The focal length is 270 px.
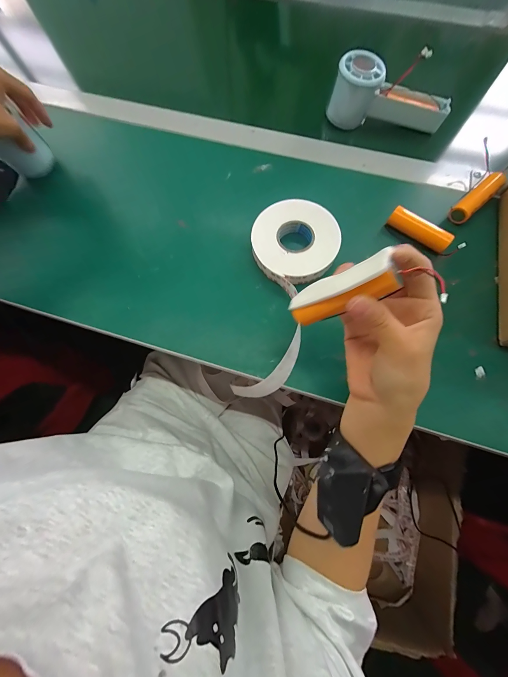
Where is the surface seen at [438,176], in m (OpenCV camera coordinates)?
(0.259, -0.228, 0.378)

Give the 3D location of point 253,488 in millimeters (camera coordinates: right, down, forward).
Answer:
(0, 219, 393)

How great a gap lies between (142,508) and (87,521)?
0.123 feet

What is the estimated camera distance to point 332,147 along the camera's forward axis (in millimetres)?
378

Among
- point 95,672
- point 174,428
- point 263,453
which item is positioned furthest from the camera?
point 263,453

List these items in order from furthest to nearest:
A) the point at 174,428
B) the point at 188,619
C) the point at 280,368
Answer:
the point at 174,428 → the point at 280,368 → the point at 188,619

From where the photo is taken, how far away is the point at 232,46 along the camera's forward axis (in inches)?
31.52

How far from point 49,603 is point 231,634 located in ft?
0.361

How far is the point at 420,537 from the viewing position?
2.209 feet

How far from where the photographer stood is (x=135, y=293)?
0.477m

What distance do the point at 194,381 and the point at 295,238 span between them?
10.73 inches

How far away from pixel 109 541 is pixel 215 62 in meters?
1.244

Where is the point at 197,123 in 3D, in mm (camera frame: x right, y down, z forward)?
(-83, -316, 397)

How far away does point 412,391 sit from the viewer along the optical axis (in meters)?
0.184

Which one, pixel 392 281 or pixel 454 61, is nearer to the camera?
pixel 392 281

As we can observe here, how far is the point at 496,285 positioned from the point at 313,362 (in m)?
0.230

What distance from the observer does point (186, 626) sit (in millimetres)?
160

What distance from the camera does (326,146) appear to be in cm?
37.8

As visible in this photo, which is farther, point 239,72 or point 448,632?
point 239,72

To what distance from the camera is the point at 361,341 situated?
0.713ft

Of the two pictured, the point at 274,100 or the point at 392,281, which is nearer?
the point at 392,281

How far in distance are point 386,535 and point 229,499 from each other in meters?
0.529

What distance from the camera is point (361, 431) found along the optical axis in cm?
22.3
